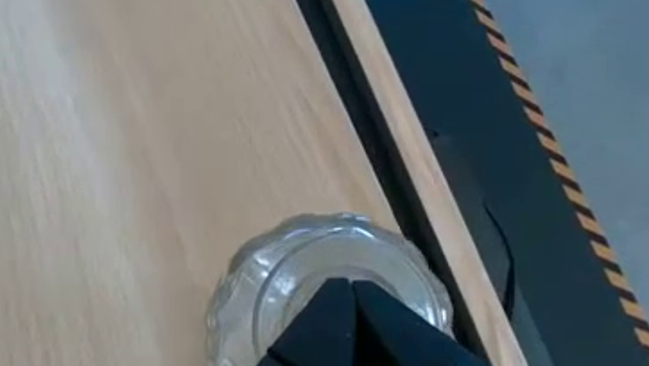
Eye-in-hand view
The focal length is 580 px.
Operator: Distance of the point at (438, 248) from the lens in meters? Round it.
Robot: Close to 0.27 meters.
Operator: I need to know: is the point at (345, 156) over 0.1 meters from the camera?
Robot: yes
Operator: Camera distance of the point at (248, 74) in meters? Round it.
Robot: Around 0.25 meters.
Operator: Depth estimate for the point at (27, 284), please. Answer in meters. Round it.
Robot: It's 0.21 meters away.
